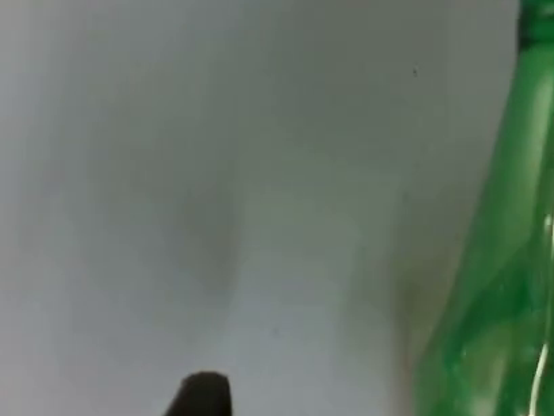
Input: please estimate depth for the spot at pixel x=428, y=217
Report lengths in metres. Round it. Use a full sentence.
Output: Relative to the camera, the spot at pixel x=428, y=217 sits at a depth of 0.15 m.
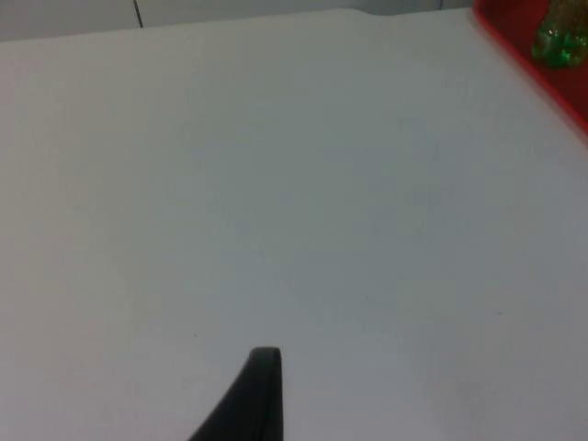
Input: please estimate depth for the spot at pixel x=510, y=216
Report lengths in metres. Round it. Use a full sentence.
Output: Relative to the camera, the spot at pixel x=510, y=216 sits at a depth of 0.51 m.
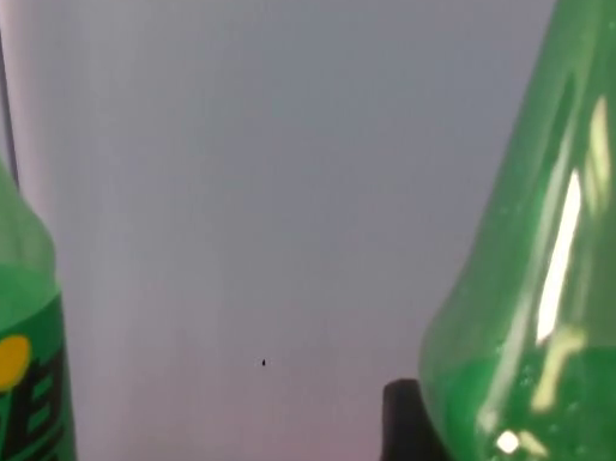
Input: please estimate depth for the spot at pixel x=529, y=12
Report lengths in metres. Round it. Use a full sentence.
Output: Relative to the camera, the spot at pixel x=529, y=12 sits at a depth of 0.25 m.
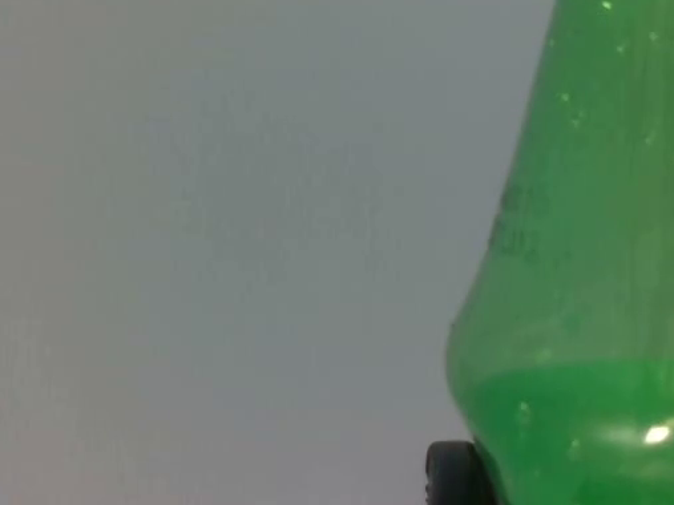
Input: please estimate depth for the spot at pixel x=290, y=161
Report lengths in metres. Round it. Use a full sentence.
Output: Relative to the camera, the spot at pixel x=290, y=161 sits at a depth of 0.29 m.
